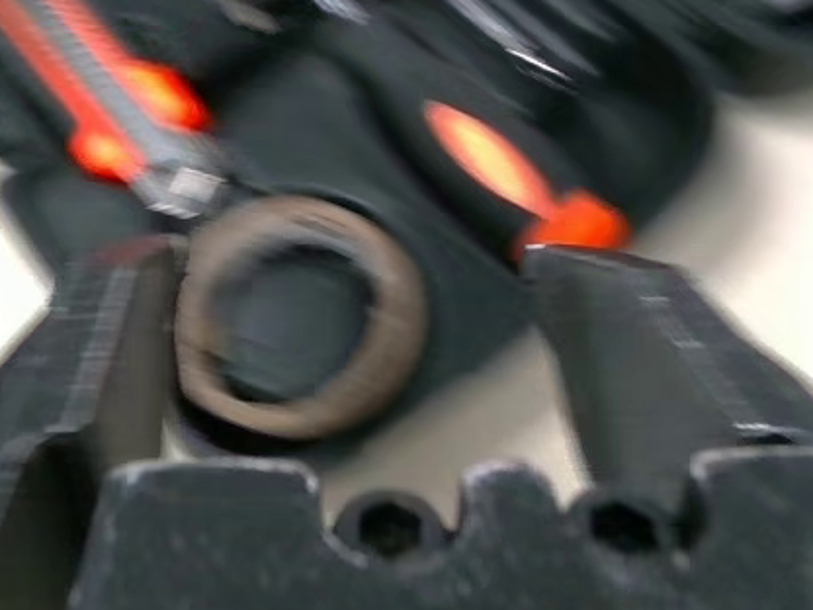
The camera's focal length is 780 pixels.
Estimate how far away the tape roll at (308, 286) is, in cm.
16.8
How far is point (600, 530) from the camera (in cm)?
6.0
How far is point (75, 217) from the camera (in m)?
0.18
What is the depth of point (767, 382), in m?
0.07
